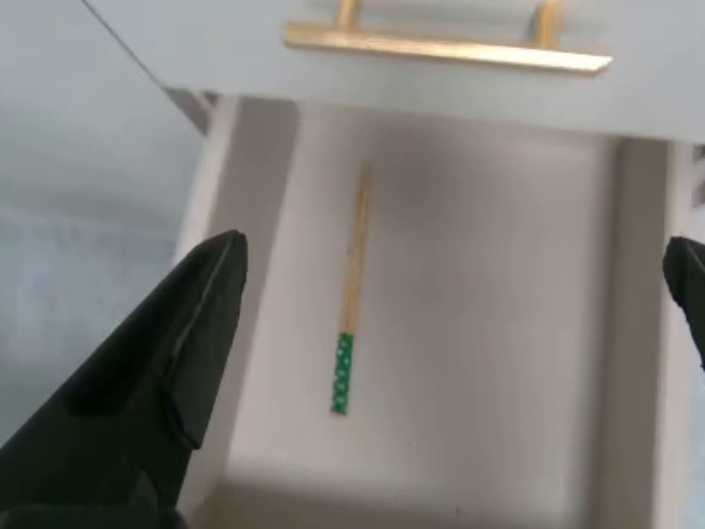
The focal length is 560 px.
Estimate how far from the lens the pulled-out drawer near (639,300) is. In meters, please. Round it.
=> 0.39 m
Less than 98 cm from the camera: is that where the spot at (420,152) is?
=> yes
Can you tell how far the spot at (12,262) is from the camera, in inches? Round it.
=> 39 in
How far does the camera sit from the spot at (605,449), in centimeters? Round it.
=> 43 cm
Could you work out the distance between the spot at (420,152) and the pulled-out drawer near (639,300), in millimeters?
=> 240 mm
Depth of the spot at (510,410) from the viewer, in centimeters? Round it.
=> 48 cm
